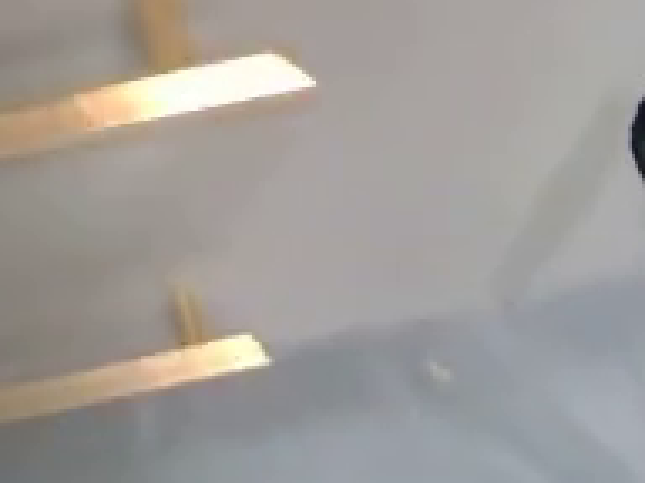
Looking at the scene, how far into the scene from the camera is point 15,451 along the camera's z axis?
68.0 cm

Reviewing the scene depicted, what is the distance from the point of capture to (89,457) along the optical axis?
0.68 m

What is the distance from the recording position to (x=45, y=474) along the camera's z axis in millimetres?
677

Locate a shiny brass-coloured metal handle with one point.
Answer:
[28, 122]

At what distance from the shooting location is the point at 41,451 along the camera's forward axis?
2.236ft

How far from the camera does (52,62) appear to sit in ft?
1.08

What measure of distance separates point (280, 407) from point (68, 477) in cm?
13.8

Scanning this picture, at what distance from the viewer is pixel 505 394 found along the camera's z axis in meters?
0.72

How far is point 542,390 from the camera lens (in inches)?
28.55

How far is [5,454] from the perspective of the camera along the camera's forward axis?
67.9 centimetres

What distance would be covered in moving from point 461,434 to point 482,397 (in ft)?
0.09

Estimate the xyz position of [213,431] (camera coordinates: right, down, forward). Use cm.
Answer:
(-7.1, 11.7, 69.6)

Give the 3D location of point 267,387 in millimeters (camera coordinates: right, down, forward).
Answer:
(-38, 91, 707)
